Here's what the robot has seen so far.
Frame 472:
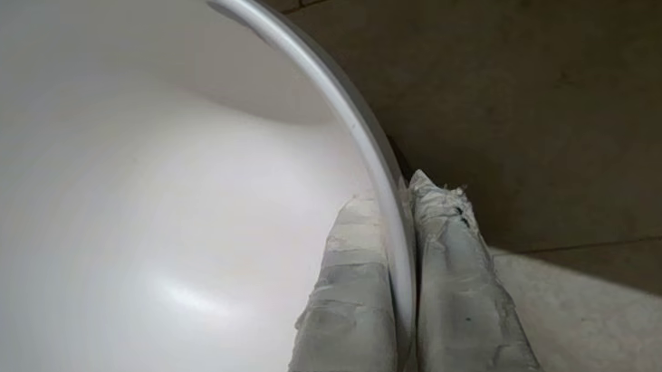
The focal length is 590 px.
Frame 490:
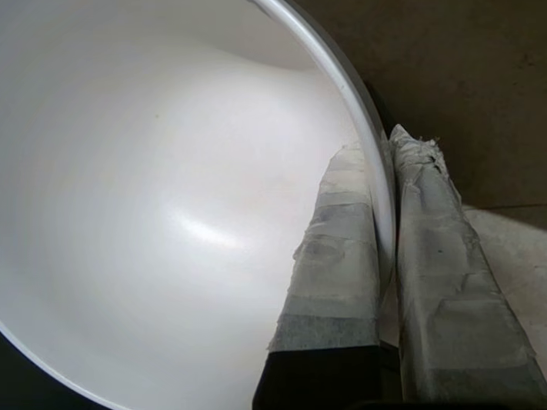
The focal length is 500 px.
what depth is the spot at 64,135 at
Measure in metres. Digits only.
0.153
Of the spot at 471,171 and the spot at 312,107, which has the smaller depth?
spot at 312,107
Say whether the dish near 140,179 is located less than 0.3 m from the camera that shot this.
yes
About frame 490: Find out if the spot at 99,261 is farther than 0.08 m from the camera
yes
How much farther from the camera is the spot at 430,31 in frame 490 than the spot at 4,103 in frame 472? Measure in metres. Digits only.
0.479
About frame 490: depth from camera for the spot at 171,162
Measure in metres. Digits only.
0.166
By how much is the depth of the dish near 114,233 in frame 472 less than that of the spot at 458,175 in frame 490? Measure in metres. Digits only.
0.473
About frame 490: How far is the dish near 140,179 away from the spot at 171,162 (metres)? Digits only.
0.011
